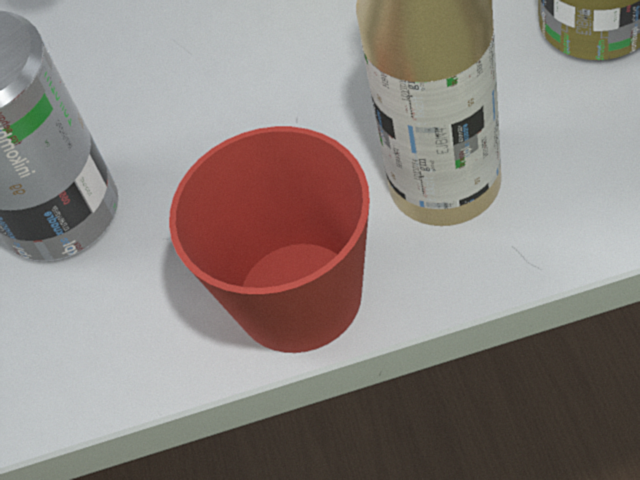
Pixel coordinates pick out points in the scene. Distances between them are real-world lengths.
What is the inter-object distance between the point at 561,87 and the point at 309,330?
199mm

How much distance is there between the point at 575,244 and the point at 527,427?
68.9 centimetres

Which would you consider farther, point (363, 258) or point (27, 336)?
point (27, 336)

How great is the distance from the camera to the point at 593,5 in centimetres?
58.8

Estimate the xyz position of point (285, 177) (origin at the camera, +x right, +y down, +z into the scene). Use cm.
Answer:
(-1.6, -2.9, 55.5)

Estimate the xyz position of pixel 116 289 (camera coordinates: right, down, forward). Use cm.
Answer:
(-10.2, 2.5, 59.5)

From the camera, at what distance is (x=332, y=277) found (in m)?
0.50

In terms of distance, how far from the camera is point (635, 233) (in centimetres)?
56.5

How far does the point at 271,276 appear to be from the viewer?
0.58m

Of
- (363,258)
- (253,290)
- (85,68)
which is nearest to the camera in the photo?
(253,290)

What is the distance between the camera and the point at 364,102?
0.64 meters

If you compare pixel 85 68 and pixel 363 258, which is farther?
pixel 85 68

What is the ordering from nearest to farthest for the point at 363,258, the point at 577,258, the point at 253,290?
1. the point at 253,290
2. the point at 363,258
3. the point at 577,258

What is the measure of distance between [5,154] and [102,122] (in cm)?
12.9

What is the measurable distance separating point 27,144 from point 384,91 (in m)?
0.16

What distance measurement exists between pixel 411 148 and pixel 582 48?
13.6 centimetres

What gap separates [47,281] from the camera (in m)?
0.60

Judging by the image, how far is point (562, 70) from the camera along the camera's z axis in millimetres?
627

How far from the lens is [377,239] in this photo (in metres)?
0.59

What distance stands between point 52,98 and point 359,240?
15.7 centimetres

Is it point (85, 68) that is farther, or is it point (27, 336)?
point (85, 68)

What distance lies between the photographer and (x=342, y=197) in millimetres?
544

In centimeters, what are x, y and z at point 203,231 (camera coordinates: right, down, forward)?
(-5.3, -0.4, 54.3)
